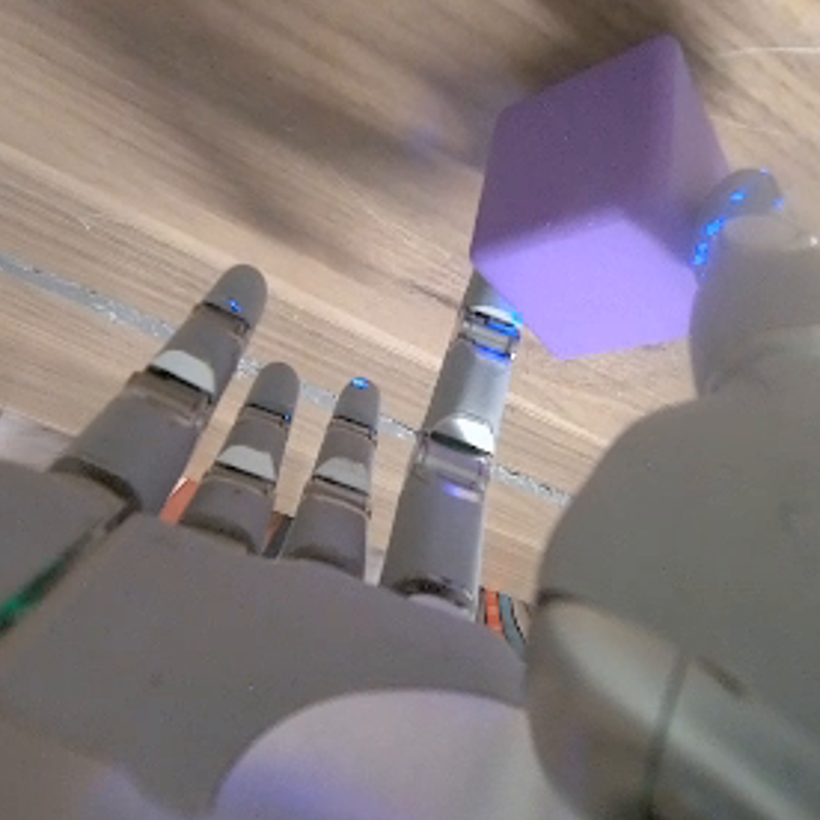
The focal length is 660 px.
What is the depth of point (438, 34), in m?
0.149
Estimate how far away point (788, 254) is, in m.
0.092
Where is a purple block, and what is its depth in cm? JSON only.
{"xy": [607, 167], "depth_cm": 12.1}
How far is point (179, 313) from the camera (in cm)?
29.5
